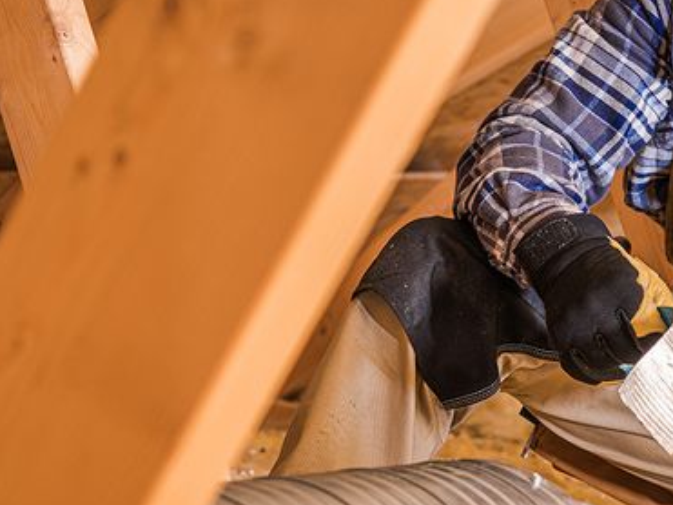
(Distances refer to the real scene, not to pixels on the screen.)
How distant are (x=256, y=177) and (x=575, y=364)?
1045 millimetres

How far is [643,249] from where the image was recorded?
223 centimetres

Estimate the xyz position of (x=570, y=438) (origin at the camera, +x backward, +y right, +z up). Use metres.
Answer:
(-1.96, 0.30, -0.24)

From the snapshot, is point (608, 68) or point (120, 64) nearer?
point (120, 64)

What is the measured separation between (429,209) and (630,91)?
769 mm

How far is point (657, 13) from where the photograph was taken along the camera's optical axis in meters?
1.95

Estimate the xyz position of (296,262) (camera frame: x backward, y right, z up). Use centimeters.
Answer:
(-69, -2, 0)

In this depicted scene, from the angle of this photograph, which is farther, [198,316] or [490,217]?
[490,217]

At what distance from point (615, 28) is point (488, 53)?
0.92 m

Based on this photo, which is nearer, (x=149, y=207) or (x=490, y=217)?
(x=149, y=207)

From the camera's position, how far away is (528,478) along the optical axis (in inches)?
54.3

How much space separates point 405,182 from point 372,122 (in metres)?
2.67

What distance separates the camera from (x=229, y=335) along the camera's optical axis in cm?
70

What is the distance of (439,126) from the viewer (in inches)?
130

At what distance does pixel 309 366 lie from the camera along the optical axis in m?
3.19

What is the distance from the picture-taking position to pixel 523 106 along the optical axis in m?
1.94

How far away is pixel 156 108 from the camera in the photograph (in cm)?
73

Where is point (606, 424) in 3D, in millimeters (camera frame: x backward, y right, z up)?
(-1907, 341, -216)

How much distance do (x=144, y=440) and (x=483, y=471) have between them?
697 millimetres

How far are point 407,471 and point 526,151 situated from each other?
0.62 m

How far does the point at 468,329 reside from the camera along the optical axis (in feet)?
5.92
